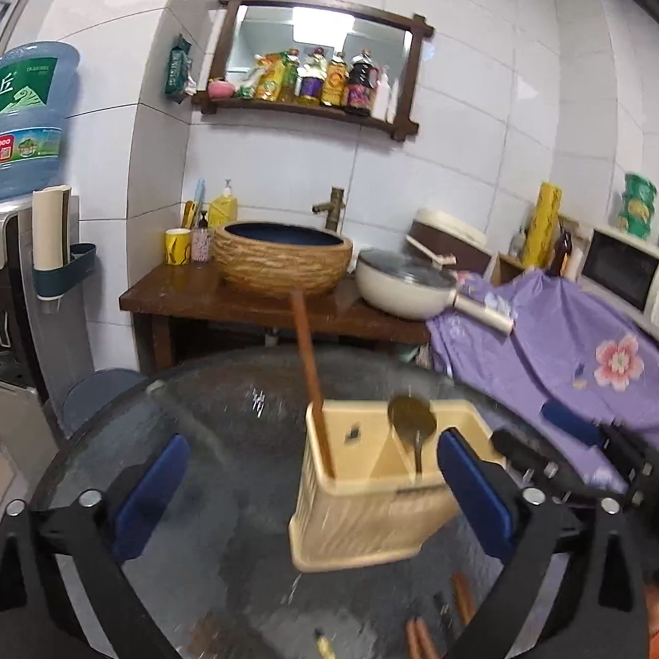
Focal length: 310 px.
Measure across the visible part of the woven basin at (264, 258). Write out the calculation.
Physical size ~ 34.3 cm
Edge pixels: (213, 253), (346, 268)
Size in pixels = sqrt((346 - 213)**2 + (268 - 253)**2) = 134 px
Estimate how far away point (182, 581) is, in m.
0.20
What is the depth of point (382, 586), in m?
0.23
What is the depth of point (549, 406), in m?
0.18
